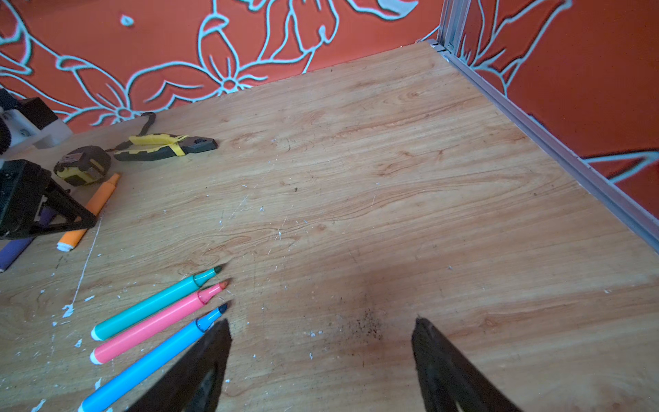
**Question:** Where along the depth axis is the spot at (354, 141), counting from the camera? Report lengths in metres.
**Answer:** 0.319m

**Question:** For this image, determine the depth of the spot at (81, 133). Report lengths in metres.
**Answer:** 0.471m

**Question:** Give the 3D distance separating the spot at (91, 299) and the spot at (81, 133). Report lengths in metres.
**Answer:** 0.401m

